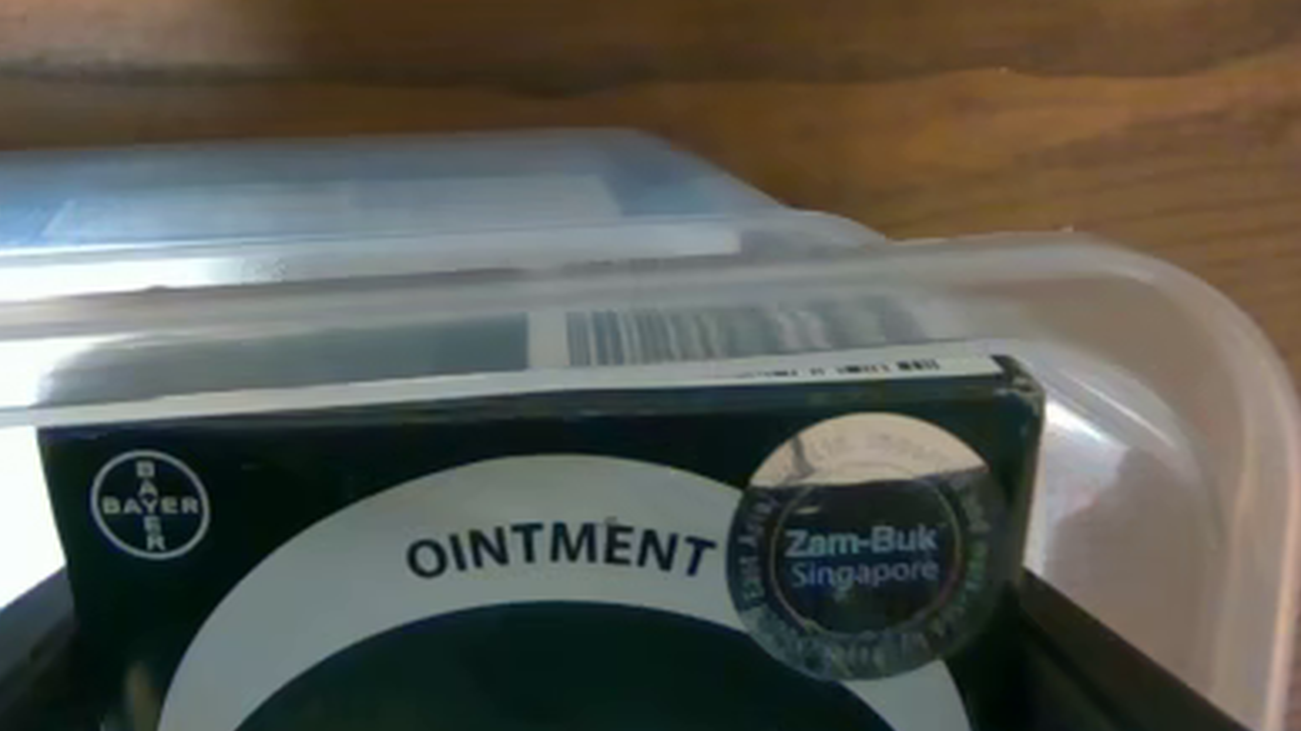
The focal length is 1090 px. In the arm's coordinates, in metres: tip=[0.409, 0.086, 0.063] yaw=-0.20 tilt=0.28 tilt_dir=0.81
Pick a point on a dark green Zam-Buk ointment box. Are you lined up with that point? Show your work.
Dark green Zam-Buk ointment box: pixel (501, 554)
Where the gripper would land: (551, 613)
Offset right in the image: about -0.007 m
Offset up in the image: about 0.018 m
Image right, in the arm's axes = (cos(yaw), sin(yaw)) = (cos(-0.20), sin(-0.20)) = (0.980, -0.199)
Image up, in the arm's axes = (-sin(yaw), cos(yaw)) = (0.199, 0.980)
Move = offset right * image right + offset up * image up = -0.007 * (0.980, -0.199) + 0.018 * (0.199, 0.980) = (-0.003, 0.019) m
Goal = tip + move = (0.409, 0.086) + (-0.003, 0.019) = (0.406, 0.105) m
Length of the move = sqrt((-0.003)^2 + 0.019^2) = 0.019 m
Lined up (within 0.02 m)? 0.019 < 0.02, so yes
